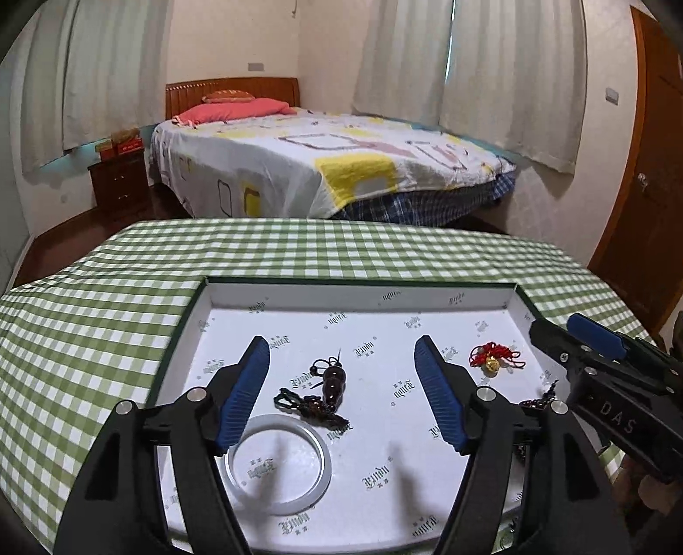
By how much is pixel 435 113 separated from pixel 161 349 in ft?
6.331

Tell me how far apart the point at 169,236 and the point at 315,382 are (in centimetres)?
36.9

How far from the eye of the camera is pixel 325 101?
2.174 m

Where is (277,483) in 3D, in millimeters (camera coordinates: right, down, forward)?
(-39, 127, 127)

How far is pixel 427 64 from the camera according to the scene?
1.299 m

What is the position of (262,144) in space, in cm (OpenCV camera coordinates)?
(-18.9, -31.7, 57.1)

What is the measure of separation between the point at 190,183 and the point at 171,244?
808 mm

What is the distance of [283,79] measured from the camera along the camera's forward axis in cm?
215.4

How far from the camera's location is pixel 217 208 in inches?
32.07

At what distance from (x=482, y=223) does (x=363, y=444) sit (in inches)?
70.35

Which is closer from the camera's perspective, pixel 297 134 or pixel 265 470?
pixel 265 470

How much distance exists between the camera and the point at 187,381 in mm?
177

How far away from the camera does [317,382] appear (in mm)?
194

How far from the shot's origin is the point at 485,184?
106.3cm

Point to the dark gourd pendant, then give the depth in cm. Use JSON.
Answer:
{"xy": [334, 383], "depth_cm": 18.1}

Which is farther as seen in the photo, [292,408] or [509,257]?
[509,257]

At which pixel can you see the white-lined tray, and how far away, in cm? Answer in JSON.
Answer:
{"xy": [199, 306], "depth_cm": 21.6}

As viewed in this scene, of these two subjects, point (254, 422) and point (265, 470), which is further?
point (254, 422)

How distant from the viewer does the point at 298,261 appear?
34.3 cm
